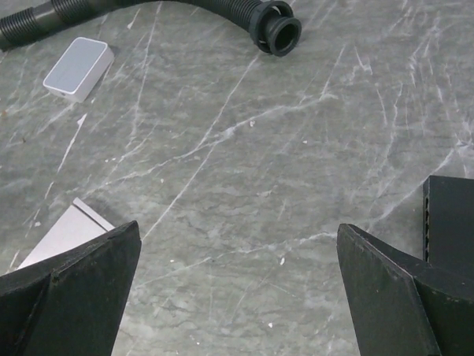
Exercise: find the lateral displacement from the fingertips to the black hose. Report lengths in cm. Return JSON. Use signs: + is left.
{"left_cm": -2.5}

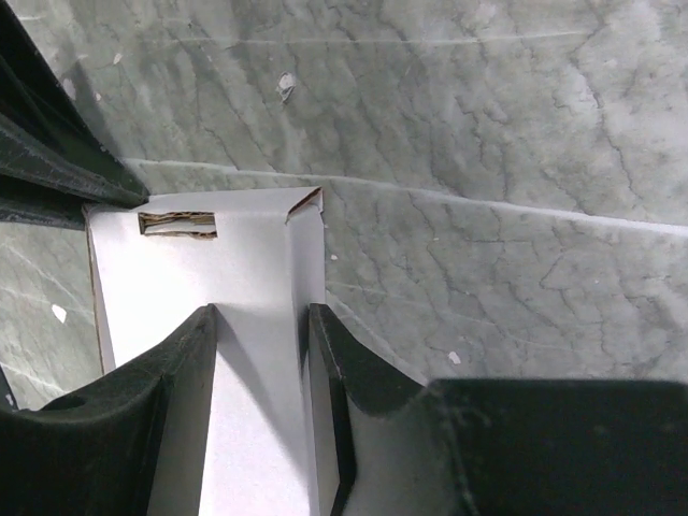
Exercise: find the lateral displacement from the fingertips to the paper box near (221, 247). Report lengths in cm. Return JSON. Use signs: + is left.
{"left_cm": 1.2}

